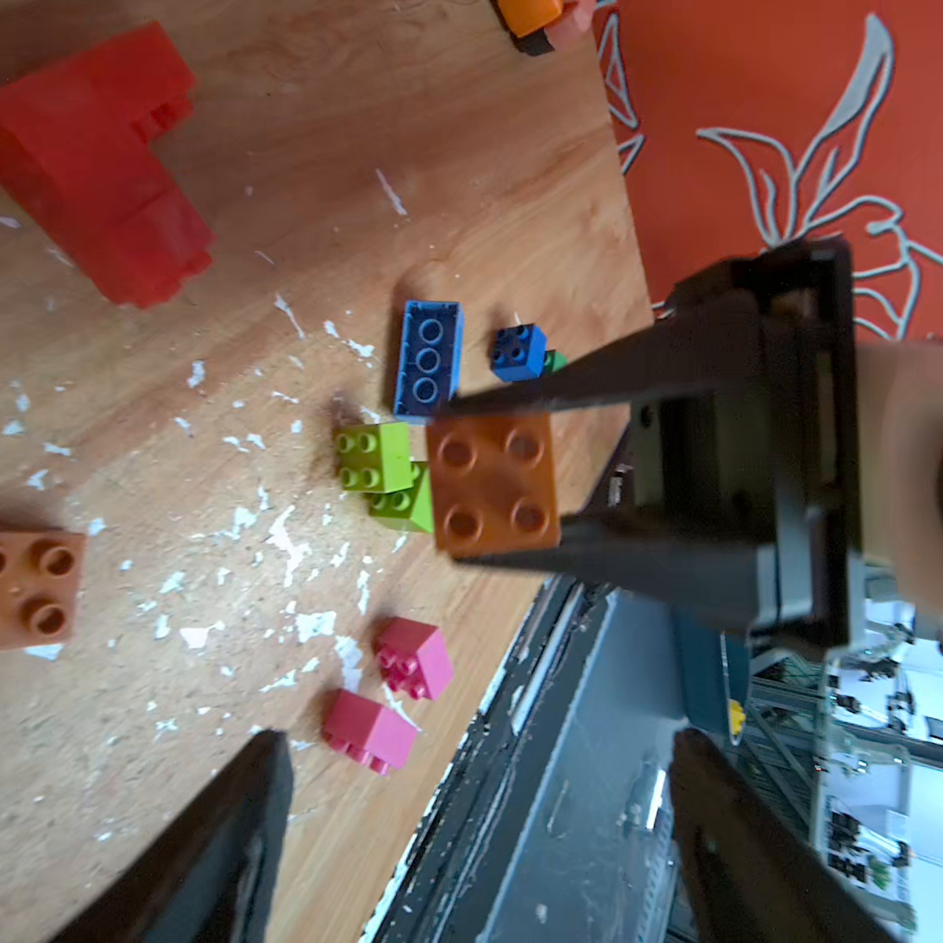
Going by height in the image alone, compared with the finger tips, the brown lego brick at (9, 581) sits higher.
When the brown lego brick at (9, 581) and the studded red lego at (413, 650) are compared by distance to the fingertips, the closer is the brown lego brick.
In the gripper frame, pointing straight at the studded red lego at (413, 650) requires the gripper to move down.
